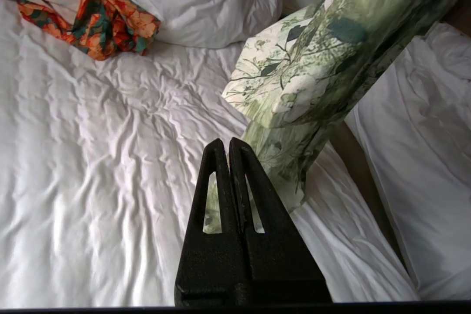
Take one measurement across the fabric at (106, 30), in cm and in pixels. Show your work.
Real size ≈ 32.7 cm
Endpoints: (42, 30), (157, 30)
Size in pixels = 157 - 42 = 115 px
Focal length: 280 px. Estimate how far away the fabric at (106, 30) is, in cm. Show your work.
Depth = focal length · real size / size in pixels = 280 · 32.7 / 115 = 79.6 cm
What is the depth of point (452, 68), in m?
1.439
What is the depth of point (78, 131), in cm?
66.3
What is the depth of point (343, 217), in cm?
77.6
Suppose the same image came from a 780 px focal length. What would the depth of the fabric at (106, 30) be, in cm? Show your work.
Depth = focal length · real size / size in pixels = 780 · 32.7 / 115 = 221.8 cm
